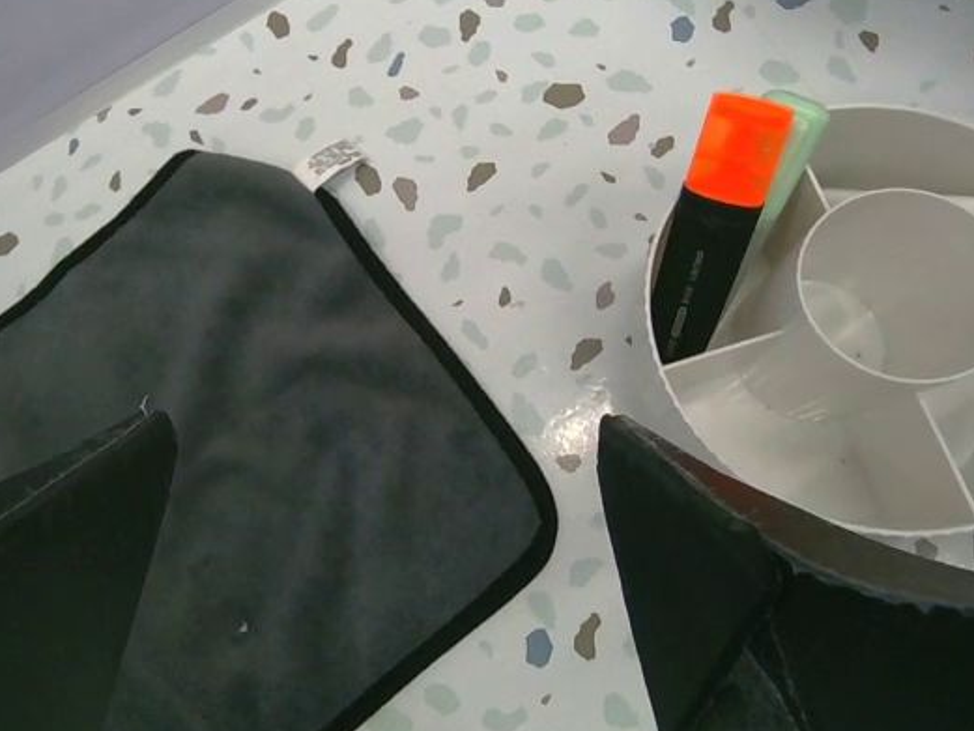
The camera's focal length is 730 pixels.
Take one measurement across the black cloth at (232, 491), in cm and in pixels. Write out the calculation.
True size ≈ 28.5 cm
Opposite edges: (52, 271), (394, 690)
Size in the image = √((394 − 52)² + (690 − 271)²) = 541 px
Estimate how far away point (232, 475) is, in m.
0.360
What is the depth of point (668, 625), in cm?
10.7
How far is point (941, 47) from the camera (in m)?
0.354
